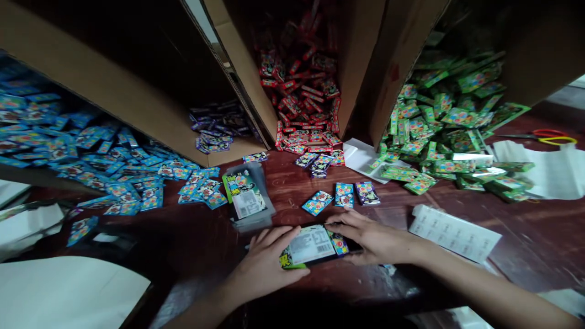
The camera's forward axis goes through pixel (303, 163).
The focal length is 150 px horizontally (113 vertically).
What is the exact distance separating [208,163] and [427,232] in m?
0.690

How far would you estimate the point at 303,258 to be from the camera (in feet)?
0.917

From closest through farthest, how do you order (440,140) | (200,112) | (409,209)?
(409,209)
(440,140)
(200,112)

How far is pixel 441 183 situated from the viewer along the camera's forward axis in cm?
41.9

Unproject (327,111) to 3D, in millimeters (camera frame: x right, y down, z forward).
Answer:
(91, -265, 559)

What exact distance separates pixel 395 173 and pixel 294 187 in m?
0.297

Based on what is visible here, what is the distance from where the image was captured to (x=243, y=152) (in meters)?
0.573

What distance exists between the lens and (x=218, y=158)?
21.85 inches

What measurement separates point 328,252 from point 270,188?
0.833 ft

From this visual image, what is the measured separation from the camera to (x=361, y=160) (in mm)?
484

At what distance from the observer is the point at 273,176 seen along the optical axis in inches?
18.69

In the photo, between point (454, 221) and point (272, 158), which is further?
point (272, 158)

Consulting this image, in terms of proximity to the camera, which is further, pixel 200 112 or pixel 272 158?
pixel 200 112

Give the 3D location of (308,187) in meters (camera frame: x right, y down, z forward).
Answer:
(0.016, 0.099, 0.439)

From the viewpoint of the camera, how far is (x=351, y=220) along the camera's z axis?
0.279m

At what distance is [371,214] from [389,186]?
0.413 ft

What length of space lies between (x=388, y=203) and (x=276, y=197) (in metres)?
0.308

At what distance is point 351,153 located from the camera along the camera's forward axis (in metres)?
0.481

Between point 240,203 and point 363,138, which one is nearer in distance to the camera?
point 240,203

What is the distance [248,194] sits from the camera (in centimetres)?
40.7

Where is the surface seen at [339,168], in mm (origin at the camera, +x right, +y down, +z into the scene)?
(116, 23, 470)

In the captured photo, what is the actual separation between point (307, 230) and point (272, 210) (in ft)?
0.372

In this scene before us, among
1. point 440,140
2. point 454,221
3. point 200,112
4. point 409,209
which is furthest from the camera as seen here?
point 200,112
